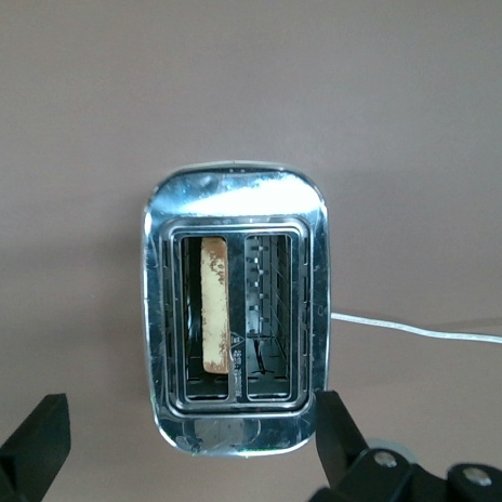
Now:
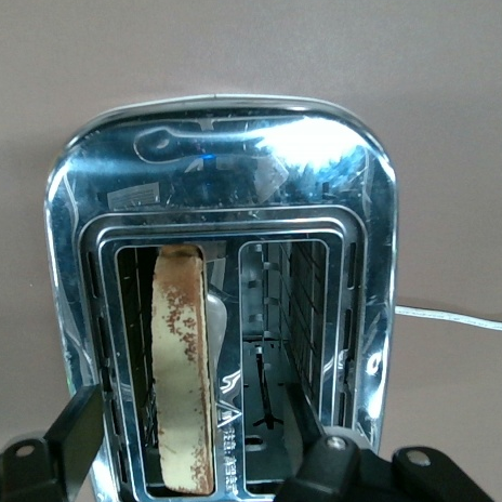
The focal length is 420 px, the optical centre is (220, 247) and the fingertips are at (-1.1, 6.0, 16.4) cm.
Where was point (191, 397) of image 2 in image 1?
[221, 302]
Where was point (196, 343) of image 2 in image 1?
[224, 276]
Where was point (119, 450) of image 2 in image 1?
[170, 368]
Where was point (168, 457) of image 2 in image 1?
[207, 337]
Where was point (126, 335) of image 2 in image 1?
[181, 289]
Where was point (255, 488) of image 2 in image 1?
[254, 397]
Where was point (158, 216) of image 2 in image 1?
[204, 219]
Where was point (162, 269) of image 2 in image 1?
[206, 244]
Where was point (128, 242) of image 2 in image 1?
[187, 234]
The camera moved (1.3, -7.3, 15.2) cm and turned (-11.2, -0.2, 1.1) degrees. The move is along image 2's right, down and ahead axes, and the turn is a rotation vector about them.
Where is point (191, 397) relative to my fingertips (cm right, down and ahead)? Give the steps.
Same point in image 1: (221, 302)
Lens distortion: small
Corrected for the turn = (221, 302) rotated by (11.2, 0.2, -1.1) degrees = (223, 220)
Disparity in y = 220 - 397 = -177 px
Pixels from centre = 220 - 247 = -27 px
Depth = (focal length * move down - pixels from centre * move ahead) / disparity = (420 * (-7.3) - (-27) * 15.2) / (-177) = (-3066 - (-410.4)) / (-177) = -2655.6 / (-177) = 15.0 cm
Right of the camera = (x - centre x) * depth / focal length = (191 - 220) * 15.0 / 420 = -1.0 cm
Down from the camera = (y - centre y) * depth / focal length = (397 - 247) * 15.0 / 420 = 5.4 cm
From the fingertips = (right, down, depth) - fingertips = (-1.0, 5.4, 15.0) - (-1.1, 6.0, 16.4) = (0.1, -0.6, -1.4) cm
Between the fingers? yes
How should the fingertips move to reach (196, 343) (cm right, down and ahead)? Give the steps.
Same point in image 1: (224, 276)
Lens distortion: small
Corrected for the turn = (224, 276) rotated by (11.2, 0.2, -1.1) degrees = (225, 193)
Disparity in y = 193 - 343 = -150 px
Pixels from centre = 193 - 247 = -54 px
Depth = (focal length * move down - pixels from centre * move ahead) / disparity = (420 * (-7.3) - (-54) * 15.2) / (-150) = (-3066 - (-820.8)) / (-150) = -2245.2 / (-150) = 15.0 cm
Right of the camera = (x - centre x) * depth / focal length = (196 - 220) * 15.0 / 420 = -0.9 cm
Down from the camera = (y - centre y) * depth / focal length = (343 - 247) * 15.0 / 420 = 3.4 cm
From the fingertips = (right, down, depth) - fingertips = (-0.9, 3.4, 15.0) - (-1.1, 6.0, 16.4) = (0.2, -2.6, -1.4) cm
Between the fingers? no
